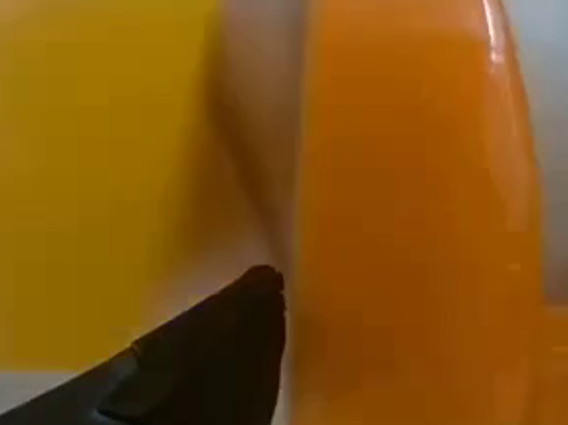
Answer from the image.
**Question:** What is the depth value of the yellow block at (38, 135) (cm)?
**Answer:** The camera is 10.1cm from the yellow block at (38, 135).

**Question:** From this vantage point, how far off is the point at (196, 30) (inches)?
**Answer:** Maybe 3.8in.

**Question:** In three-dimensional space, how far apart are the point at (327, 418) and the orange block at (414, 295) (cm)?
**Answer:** Somewhere around 2.4cm.

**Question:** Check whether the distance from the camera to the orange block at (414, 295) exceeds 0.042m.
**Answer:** yes

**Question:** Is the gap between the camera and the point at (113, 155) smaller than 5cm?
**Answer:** no

